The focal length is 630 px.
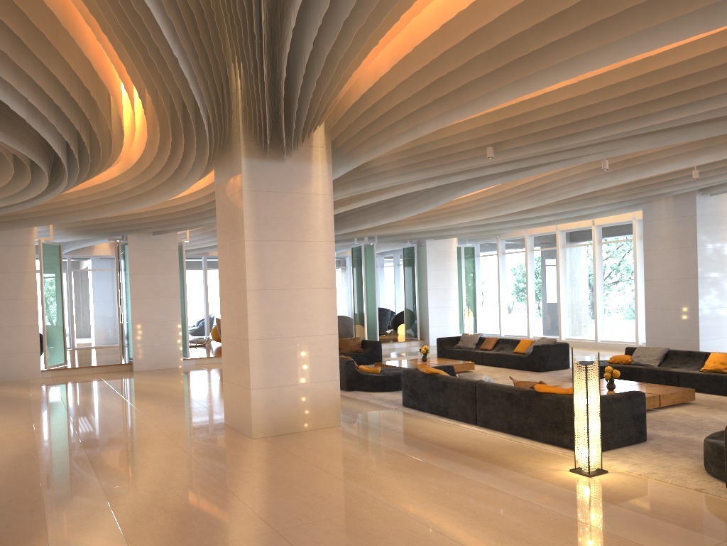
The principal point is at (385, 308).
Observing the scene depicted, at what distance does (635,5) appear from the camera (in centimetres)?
452

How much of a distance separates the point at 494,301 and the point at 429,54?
55.2 ft

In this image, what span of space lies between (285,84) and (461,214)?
818 cm

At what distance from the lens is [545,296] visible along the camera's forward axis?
19.8 m

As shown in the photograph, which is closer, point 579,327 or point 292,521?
point 292,521

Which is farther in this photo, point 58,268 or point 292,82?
point 58,268

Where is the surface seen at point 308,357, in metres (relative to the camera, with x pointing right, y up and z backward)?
(-1.02, -0.64, -8.32)

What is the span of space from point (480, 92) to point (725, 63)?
7.54 feet

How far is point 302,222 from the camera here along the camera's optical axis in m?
8.27

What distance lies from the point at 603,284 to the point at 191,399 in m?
11.9

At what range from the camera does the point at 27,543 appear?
4.71 meters

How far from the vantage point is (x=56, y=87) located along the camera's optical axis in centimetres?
595

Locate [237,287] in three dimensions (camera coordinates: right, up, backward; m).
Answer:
(-1.93, 0.28, -8.22)

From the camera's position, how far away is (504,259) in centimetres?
2146

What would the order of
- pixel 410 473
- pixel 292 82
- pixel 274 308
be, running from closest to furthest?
pixel 410 473, pixel 292 82, pixel 274 308

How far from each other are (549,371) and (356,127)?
7.67m

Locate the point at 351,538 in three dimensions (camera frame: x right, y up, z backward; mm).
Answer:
(-244, -1666, -4584)

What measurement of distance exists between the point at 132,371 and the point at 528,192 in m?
10.8

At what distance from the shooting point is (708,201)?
41.6 ft

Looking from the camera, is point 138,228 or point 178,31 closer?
point 178,31

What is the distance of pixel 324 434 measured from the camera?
8095 millimetres

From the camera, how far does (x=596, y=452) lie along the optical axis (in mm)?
5952

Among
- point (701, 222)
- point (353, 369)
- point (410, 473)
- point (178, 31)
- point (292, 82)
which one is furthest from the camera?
point (701, 222)
